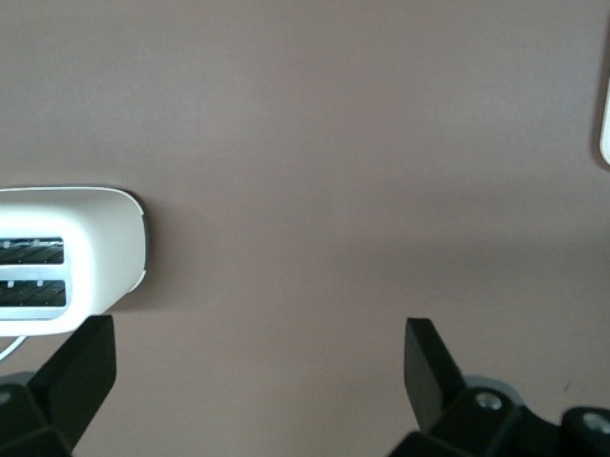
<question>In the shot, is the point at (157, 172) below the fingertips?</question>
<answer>No.</answer>
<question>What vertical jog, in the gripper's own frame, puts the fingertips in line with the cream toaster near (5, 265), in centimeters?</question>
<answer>For the arm to point straight at the cream toaster near (5, 265), its up/down shift in the gripper's own frame is 7 cm down.</answer>
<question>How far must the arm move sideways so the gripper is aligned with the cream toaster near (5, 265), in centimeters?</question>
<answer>For the cream toaster near (5, 265): 28 cm to the left.</answer>
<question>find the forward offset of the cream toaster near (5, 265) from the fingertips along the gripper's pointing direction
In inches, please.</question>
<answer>13 in ahead.</answer>
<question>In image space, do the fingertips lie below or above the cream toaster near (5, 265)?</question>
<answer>In the photo, the fingertips are below the cream toaster near (5, 265).</answer>
